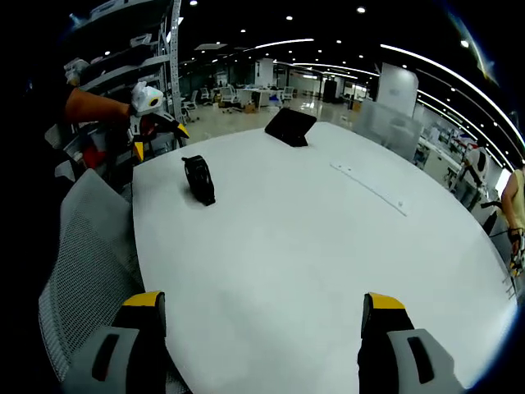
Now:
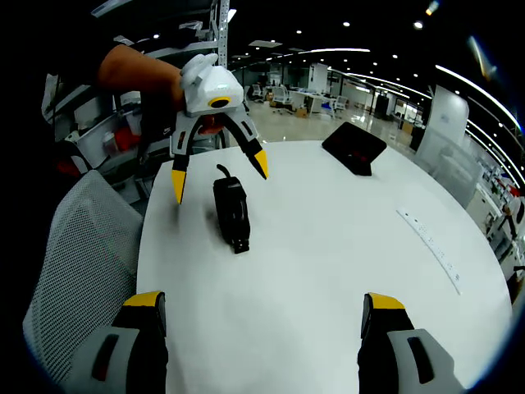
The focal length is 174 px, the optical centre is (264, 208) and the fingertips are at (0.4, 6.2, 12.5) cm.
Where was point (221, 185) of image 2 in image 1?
[191, 161]
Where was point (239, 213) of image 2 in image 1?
[204, 175]
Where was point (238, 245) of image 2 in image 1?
[207, 201]
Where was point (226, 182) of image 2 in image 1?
[192, 159]
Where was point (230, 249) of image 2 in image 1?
[202, 204]
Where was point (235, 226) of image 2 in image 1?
[203, 186]
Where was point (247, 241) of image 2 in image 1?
[213, 196]
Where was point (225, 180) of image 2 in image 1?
[191, 158]
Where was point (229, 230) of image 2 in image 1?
[199, 189]
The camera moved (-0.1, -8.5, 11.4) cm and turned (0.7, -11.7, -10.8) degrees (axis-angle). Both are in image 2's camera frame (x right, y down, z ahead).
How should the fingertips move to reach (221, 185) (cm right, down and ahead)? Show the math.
Match in image 1: (191, 161)
Lens distortion: too large to triangulate
Depth by eye ≈ 25.6 cm
Right of the camera ≈ -6.6 cm
Down from the camera ≈ -3.5 cm
Offset = (right, down, depth) - fingertips = (-6.6, -3.5, 25.6) - (0.4, 6.2, 12.5) = (-7.0, -9.7, 13.1) cm
If I closed now, would that point be between the fingertips? no
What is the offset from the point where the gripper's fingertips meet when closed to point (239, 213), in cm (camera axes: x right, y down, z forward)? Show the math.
Match in image 1: (204, 175)
Lens distortion: too large to triangulate
Depth by eye ≈ 25.2 cm
Right of the camera = (x - centre x) × depth / focal length = (239 - 264) × 25.2 / 174 = -3.6 cm
Down from the camera = (y - centre y) × depth / focal length = (213 - 208) × 25.2 / 174 = 0.7 cm
Offset = (right, down, depth) - fingertips = (-3.6, 0.7, 25.2) - (0.4, 6.2, 12.5) = (-4.0, -5.5, 12.7) cm
If I closed now, would that point be between the fingertips? no
